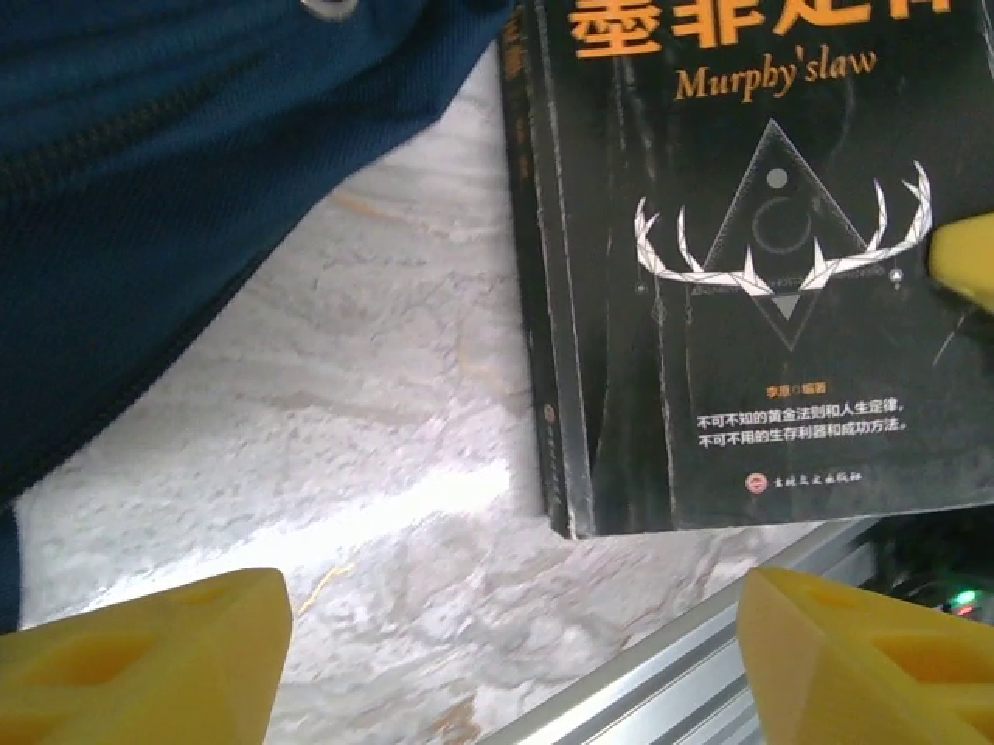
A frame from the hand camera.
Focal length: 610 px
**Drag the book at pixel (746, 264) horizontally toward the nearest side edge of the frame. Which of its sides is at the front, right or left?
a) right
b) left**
a) right

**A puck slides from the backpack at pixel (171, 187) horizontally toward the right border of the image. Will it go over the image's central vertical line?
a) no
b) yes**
b) yes

